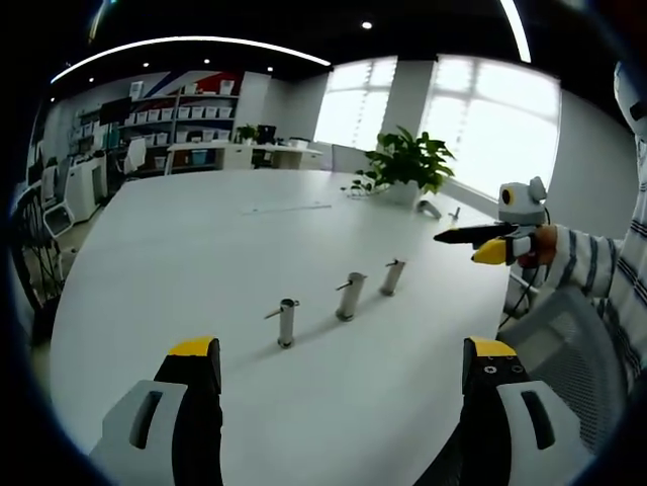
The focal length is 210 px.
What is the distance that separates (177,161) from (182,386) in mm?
5374

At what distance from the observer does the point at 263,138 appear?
3239 mm

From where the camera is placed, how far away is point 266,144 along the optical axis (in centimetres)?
326.6

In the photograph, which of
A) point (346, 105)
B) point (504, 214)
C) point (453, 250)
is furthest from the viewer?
point (346, 105)

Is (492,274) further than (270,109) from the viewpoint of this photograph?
No

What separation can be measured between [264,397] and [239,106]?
5.778m

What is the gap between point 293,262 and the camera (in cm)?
35.7

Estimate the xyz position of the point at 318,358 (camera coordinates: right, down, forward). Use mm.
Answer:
(-19, 120, 206)

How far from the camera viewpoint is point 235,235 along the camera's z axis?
395 mm

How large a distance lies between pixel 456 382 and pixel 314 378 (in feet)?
0.566

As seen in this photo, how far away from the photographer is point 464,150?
2.003 m

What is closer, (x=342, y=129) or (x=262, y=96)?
(x=342, y=129)

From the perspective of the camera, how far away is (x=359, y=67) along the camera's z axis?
2.902 metres

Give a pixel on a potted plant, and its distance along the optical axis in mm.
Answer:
(407, 166), 854 mm

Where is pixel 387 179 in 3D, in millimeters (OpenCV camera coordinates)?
(210, -280, 840)

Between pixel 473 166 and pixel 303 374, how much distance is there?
2.627 m

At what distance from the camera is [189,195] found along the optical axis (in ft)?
1.766

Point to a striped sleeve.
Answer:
(601,272)

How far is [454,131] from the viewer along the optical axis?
6.657 ft
